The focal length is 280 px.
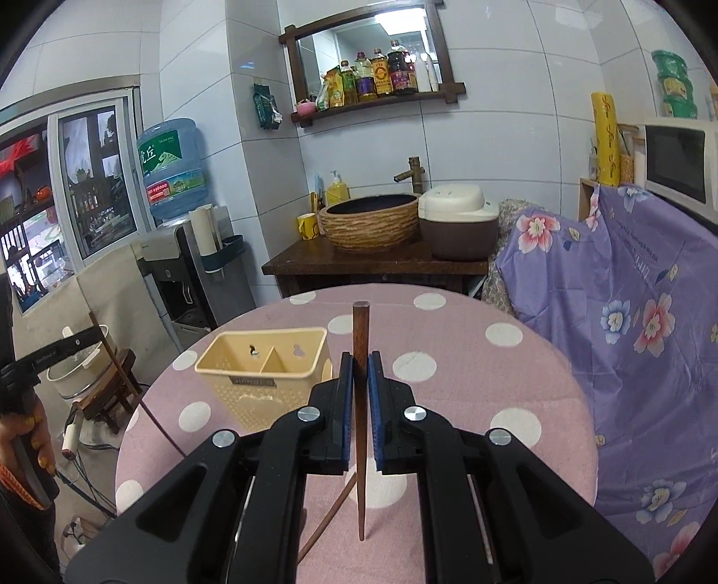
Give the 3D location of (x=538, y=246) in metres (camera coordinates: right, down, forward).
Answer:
(0.478, -0.116, 0.620)

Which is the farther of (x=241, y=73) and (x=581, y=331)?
(x=241, y=73)

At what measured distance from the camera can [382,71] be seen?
83.5 centimetres

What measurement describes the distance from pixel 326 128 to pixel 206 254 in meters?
0.769

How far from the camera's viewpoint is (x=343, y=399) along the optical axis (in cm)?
8.6

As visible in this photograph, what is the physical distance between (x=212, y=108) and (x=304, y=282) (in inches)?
32.04

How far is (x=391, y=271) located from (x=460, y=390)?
0.515 meters

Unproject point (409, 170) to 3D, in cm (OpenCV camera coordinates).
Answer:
(21.6, -51.5, 109.6)

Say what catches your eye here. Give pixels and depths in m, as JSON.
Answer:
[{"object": "pink dotted table", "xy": [471, 373], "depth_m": 0.385}]

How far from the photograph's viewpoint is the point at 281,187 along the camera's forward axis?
1095 mm

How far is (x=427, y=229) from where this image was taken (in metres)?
0.741

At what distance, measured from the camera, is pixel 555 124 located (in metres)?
0.764

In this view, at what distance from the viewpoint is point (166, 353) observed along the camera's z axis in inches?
40.61

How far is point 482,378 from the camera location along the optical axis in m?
0.371

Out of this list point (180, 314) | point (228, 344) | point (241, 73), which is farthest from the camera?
point (180, 314)

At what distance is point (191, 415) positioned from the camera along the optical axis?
1.233ft

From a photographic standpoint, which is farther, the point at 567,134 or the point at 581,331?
the point at 567,134

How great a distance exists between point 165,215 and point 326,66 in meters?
0.962
